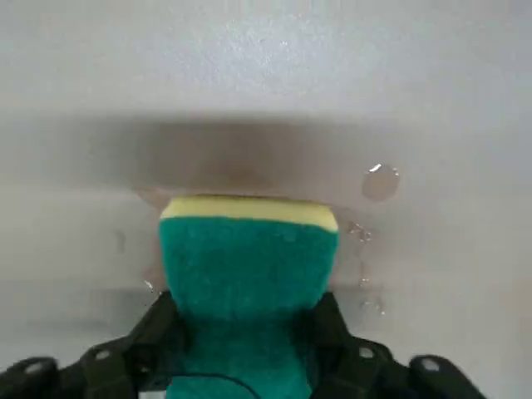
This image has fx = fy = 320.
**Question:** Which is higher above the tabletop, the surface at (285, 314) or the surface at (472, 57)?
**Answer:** The surface at (285, 314).

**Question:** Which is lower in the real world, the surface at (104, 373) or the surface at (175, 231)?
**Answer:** The surface at (175, 231).

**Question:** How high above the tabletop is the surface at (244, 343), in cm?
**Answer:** 4 cm.

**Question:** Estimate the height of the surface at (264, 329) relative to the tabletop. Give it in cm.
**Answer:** 3 cm.

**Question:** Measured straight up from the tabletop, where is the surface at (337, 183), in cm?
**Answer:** 0 cm.

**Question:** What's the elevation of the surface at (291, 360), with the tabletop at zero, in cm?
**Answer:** 4 cm.

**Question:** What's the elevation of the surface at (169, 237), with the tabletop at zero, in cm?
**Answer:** 3 cm.

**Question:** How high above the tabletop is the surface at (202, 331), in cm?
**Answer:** 3 cm.

